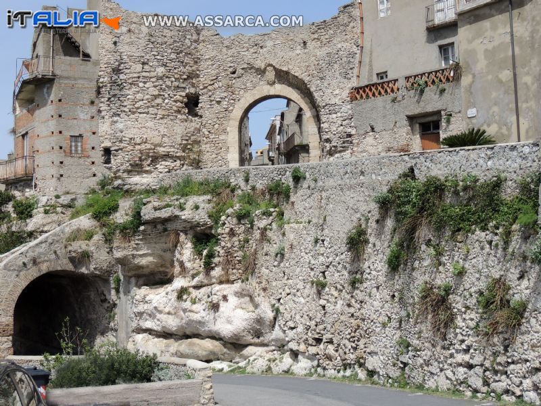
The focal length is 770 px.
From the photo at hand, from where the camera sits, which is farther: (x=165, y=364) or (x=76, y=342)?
(x=76, y=342)

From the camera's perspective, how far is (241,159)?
27.4 metres

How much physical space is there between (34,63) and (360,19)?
11.7 meters

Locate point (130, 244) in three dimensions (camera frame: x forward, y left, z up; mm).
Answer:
(22141, 4046, -1199)

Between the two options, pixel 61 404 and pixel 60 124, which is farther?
pixel 60 124

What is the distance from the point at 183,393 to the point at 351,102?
44.7ft

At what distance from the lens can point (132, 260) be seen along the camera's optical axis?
22.1m

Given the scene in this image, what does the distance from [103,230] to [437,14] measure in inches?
483

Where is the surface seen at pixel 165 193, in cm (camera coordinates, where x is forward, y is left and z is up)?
(2252, 308, 29)

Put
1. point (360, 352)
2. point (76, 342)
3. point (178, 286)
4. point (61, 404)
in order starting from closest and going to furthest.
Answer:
point (61, 404) < point (360, 352) < point (178, 286) < point (76, 342)

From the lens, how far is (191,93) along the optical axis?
89.3ft

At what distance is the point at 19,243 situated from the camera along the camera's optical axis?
25000 mm

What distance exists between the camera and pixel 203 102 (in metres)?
27.4

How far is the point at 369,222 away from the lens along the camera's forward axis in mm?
16547

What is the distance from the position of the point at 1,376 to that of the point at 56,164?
17.1 meters

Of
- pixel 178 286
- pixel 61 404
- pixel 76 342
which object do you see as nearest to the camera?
pixel 61 404

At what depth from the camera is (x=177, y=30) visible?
2706 centimetres

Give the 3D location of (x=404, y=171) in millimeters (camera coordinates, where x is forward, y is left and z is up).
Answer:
(15797, -2747, 647)

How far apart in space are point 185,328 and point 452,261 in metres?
8.45

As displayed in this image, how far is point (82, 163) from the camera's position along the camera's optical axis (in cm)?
2689

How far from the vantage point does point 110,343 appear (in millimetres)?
20469

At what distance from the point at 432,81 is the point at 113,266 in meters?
11.1

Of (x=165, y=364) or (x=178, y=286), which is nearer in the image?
(x=165, y=364)
